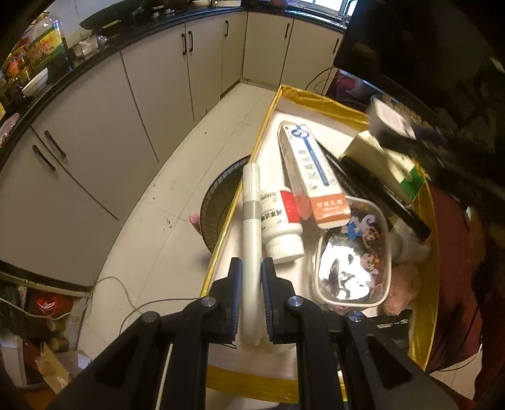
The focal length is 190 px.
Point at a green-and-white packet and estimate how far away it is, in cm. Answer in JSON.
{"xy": [388, 164], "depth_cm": 17.2}
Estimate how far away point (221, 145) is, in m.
1.138
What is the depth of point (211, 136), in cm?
116.2
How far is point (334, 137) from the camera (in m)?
0.238
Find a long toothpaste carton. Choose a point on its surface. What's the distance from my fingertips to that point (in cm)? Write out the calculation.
Where the fingertips would meet: at (251, 263), depth ≈ 13.1 cm
Long toothpaste carton: at (309, 170), depth ≈ 15.8 cm
Ahead = object depth − fingertip depth = 15.8 − 13.1 = 2.7 cm
Right of the fingertips ≈ 5.0 cm
Down from the fingertips ≈ -7.1 cm
Straight-line distance = √(ahead² + right² + down²) = √(2.7² + 5.0² + (-7.1)²) = 9.1 cm
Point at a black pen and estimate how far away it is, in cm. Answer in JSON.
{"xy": [379, 192], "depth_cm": 17.7}
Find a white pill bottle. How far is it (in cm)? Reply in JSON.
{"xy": [281, 227], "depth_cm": 13.9}
